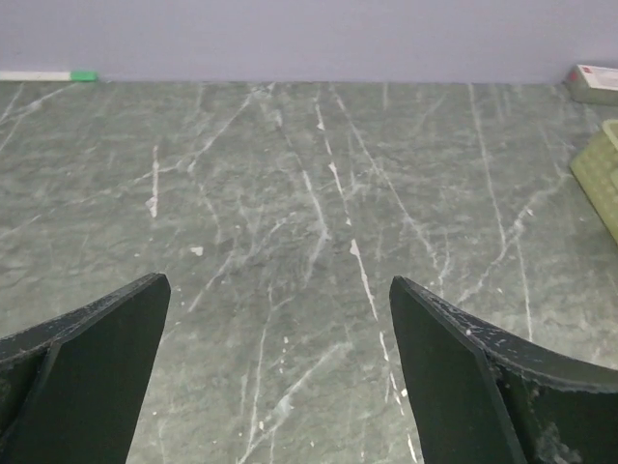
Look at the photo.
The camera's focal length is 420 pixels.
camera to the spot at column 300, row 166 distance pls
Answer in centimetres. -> 53.6 centimetres
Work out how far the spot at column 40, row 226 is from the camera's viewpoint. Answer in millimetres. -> 430 millimetres
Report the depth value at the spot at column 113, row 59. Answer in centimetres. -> 53.9 centimetres
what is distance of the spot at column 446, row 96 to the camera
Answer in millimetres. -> 663 millimetres
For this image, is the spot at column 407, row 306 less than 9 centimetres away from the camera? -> no
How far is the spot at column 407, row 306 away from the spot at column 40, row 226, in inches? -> 17.2 inches
